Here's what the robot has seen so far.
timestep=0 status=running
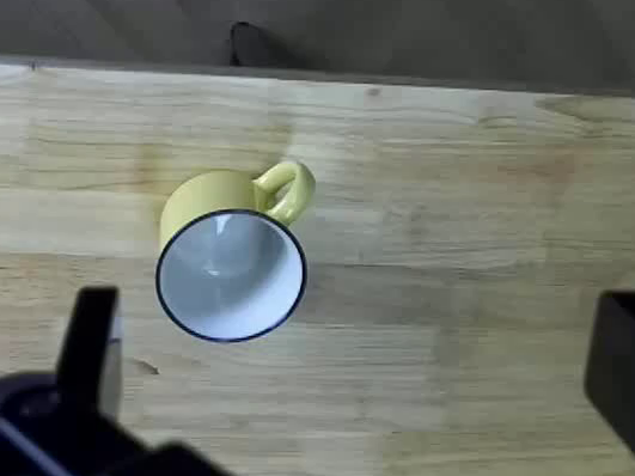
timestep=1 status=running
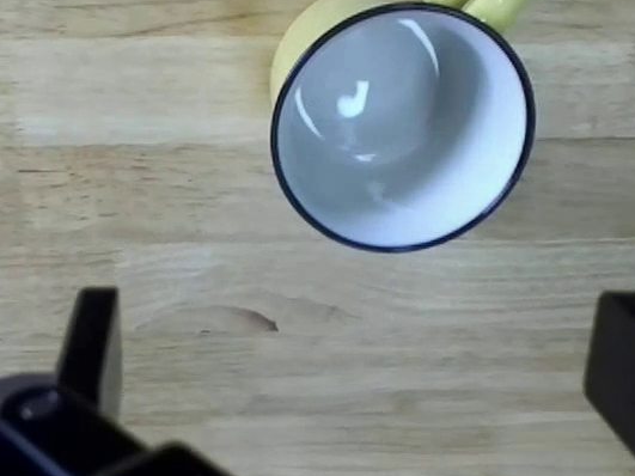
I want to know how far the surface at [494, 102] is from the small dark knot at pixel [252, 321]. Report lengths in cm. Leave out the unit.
17.1
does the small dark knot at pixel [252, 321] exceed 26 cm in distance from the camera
Yes
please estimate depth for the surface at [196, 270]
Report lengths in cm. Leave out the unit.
43.6
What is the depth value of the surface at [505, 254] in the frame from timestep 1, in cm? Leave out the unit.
45.2
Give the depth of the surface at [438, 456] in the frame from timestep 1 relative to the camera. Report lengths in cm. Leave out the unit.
49.9
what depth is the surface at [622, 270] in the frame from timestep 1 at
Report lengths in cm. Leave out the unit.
46.4
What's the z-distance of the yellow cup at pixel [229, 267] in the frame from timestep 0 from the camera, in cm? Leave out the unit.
63.9
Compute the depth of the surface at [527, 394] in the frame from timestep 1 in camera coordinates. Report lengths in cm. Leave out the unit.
48.9
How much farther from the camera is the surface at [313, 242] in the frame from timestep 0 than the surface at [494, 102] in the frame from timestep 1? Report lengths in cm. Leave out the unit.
29.9
